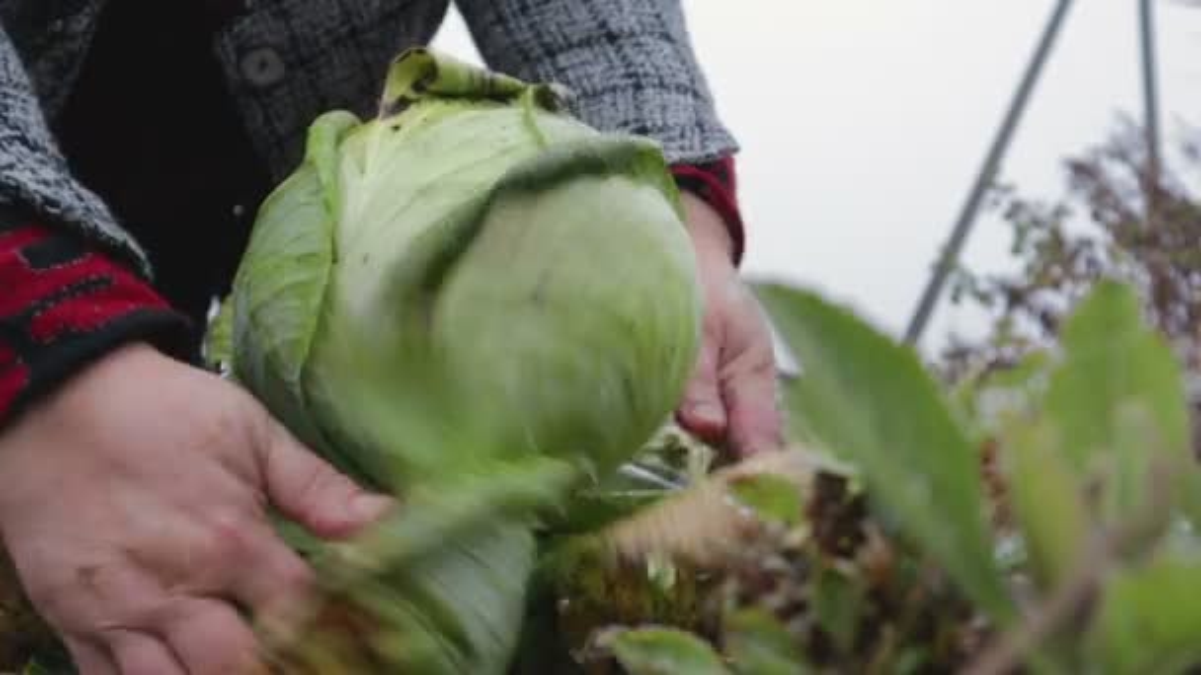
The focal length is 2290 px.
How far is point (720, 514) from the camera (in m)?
1.036
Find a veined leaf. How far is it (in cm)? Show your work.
Position in the image: (891, 435)
Endpoints: (777, 285), (1010, 616)
Apparent size = √((1010 − 777)² + (616 − 285)²) = 405 px
Physical size ≈ 15.0 cm
Distance from the camera = focal length × physical size ÷ apparent size = 2290 × 15.0 ÷ 405 = 84.8 cm
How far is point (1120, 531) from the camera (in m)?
0.789
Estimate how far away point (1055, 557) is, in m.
0.805
